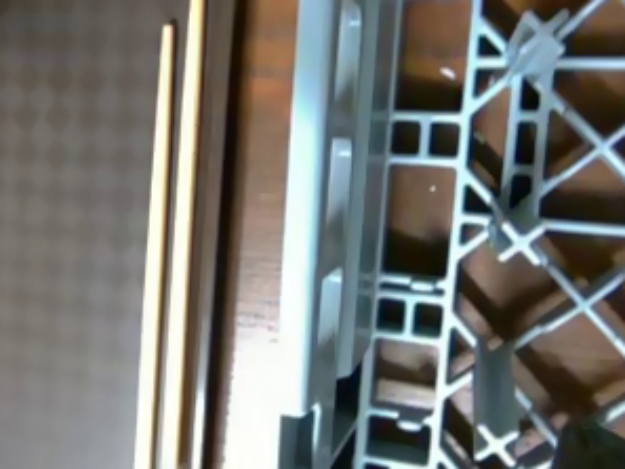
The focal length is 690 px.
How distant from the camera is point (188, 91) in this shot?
0.939 ft

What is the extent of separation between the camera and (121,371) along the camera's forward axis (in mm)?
312

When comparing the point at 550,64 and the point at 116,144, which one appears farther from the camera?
the point at 116,144

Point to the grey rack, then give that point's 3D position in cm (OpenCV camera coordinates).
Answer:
[594, 236], at (9.7, 0.1, 25.6)

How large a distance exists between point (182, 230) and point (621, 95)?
0.173 m

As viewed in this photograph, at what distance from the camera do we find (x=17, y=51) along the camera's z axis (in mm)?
306

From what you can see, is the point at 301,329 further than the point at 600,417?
No

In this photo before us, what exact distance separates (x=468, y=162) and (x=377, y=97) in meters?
0.045

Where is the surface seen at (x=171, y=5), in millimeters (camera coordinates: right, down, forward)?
(-61, -99, 287)

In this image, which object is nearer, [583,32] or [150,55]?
[583,32]

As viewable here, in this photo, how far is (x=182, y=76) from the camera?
290 millimetres

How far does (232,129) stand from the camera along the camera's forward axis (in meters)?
0.288

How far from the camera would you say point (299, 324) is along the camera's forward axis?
0.189 m

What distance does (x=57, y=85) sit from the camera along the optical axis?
0.303 metres

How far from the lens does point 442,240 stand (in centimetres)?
27.0

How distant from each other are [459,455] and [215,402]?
4.10 inches

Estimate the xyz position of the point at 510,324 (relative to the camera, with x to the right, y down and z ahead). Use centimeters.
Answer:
(7.3, 3.4, 27.2)

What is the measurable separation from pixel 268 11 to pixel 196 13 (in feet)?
0.099

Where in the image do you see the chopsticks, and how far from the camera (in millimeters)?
(184,257), 295 millimeters
